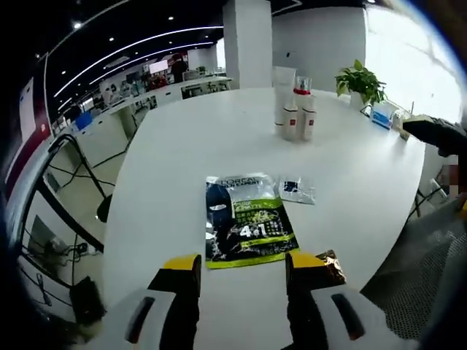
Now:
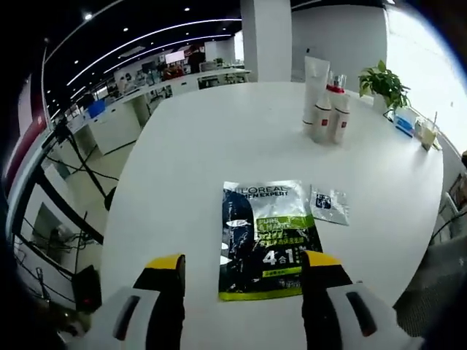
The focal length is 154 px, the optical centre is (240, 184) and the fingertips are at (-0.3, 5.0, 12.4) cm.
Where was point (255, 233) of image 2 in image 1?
[232, 214]
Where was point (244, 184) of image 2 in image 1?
[223, 178]
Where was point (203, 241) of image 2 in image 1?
[190, 227]
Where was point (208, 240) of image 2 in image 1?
[194, 224]
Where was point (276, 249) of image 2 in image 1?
[250, 224]
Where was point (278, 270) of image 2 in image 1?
[253, 241]
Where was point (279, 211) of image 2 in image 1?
[252, 195]
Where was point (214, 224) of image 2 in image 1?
[199, 211]
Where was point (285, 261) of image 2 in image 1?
[259, 233]
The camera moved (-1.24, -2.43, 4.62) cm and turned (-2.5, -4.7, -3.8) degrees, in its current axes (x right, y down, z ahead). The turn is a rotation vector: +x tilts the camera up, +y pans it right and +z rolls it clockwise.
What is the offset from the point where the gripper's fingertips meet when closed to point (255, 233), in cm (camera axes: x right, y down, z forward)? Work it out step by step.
In image 1: (232, 214)
Lens distortion: too large to triangulate
Depth ≈ 17.0 cm
Right of the camera ≈ 1.7 cm
Down from the camera ≈ 5.6 cm
From the fingertips = (right, down, depth) - fingertips = (1.7, 5.6, 17.0) - (-0.3, 5.0, 12.4) = (2.0, 0.6, 4.6) cm
Between the fingers? no
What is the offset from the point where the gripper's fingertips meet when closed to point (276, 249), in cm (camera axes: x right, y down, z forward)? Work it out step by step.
In image 1: (250, 224)
Lens distortion: too large to triangulate
Depth ≈ 15.4 cm
Right of the camera ≈ 3.8 cm
Down from the camera ≈ 7.1 cm
From the fingertips = (right, down, depth) - fingertips = (3.8, 7.1, 15.4) - (-0.3, 5.0, 12.4) = (4.1, 2.1, 3.0) cm
Between the fingers? no
